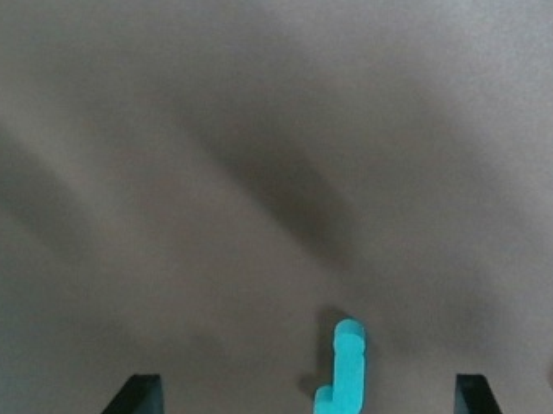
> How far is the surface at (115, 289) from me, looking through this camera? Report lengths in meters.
0.201 meters.
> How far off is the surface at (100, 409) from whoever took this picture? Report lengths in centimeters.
21.6 centimeters.
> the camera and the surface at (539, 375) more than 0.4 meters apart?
Nope.
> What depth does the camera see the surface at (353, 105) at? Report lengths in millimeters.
174 millimeters.
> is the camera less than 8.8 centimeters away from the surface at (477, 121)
Nope.
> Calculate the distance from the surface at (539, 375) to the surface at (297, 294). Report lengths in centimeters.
8.0 centimeters.
